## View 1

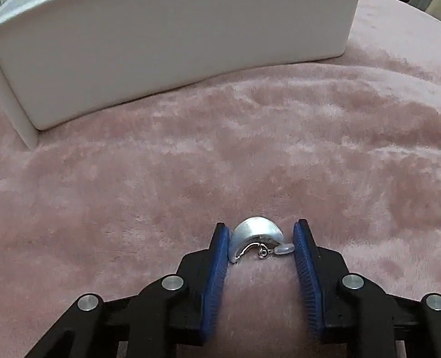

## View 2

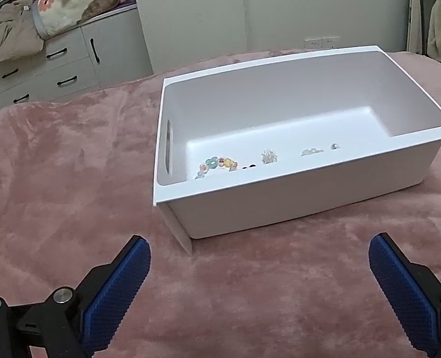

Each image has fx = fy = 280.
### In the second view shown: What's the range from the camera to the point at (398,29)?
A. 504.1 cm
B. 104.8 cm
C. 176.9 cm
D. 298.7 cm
B. 104.8 cm

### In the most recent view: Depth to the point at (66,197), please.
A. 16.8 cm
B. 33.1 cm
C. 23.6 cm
B. 33.1 cm

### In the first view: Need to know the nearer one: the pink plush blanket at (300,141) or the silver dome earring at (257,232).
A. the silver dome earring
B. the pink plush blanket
A. the silver dome earring

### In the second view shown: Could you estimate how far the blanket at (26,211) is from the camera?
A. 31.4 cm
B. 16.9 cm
A. 31.4 cm

